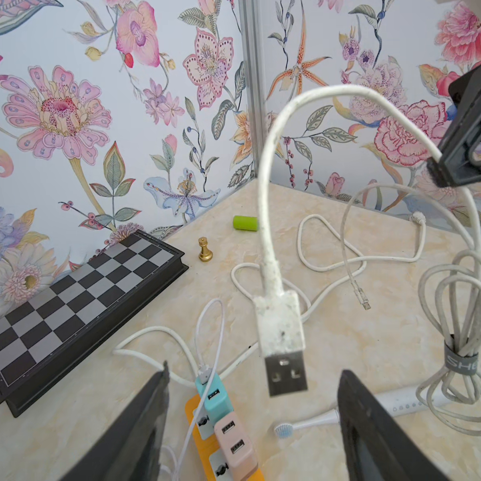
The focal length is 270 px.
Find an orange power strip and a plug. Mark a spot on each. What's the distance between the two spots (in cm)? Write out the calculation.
Orange power strip: at (211, 456), depth ≈ 28.0 cm
Plug: at (233, 438), depth ≈ 25.2 cm
Offset in the image plane ≈ 4.5 cm
Depth offset = 28.0 - 25.2 = 2.8 cm
Straight-line distance = √(offset in the image plane² + depth offset²) = √(4.5² + 2.8²) = 5.3 cm
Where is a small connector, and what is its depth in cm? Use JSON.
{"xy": [286, 373], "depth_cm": 7.3}
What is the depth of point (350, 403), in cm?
8.5
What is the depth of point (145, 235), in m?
0.591
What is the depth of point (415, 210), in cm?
66.4
